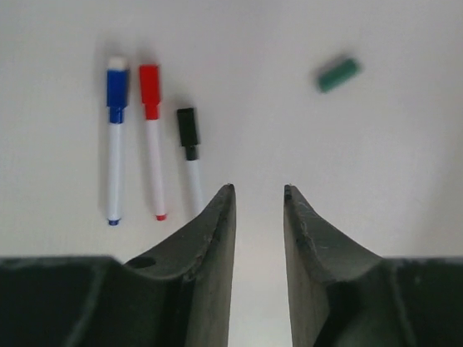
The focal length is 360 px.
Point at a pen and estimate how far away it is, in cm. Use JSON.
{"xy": [148, 70], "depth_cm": 21.5}
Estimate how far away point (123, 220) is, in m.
0.251
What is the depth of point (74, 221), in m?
0.245
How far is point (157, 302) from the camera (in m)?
0.047
